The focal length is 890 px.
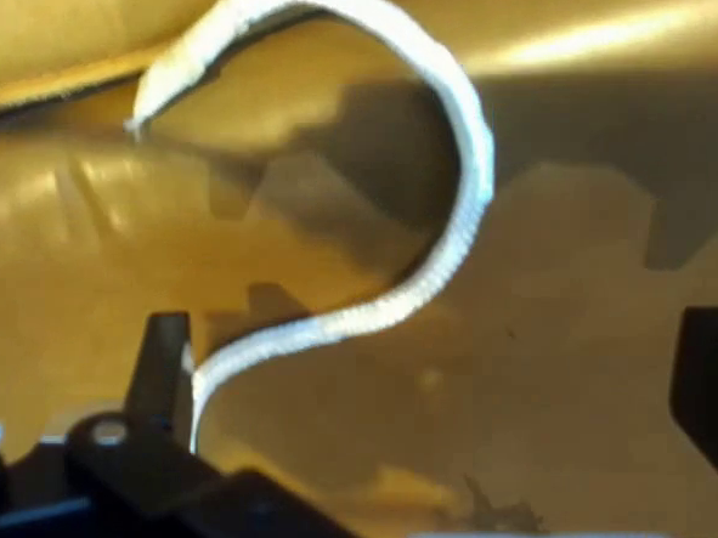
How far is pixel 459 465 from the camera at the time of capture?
0.719ft

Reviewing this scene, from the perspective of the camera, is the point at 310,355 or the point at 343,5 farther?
the point at 310,355

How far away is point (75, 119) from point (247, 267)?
5.3cm

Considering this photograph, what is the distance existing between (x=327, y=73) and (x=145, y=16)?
0.043 meters

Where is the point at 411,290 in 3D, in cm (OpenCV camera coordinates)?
(1.2, 0.5, 20.6)

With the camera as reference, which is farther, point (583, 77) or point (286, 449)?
point (286, 449)

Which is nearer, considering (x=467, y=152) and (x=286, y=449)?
(x=467, y=152)

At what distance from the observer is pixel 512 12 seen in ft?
0.624

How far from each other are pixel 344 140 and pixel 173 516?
121 mm

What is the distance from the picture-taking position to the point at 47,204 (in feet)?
0.675

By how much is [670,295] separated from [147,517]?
14.0 cm

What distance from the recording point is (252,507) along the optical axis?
0.304 ft

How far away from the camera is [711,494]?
212mm

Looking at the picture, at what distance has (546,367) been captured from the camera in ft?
0.688

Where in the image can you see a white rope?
[476, 165]

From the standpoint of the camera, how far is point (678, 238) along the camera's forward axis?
0.198 meters

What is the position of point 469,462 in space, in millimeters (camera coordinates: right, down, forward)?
(26, 46, 219)

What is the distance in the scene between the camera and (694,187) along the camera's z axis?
0.194m
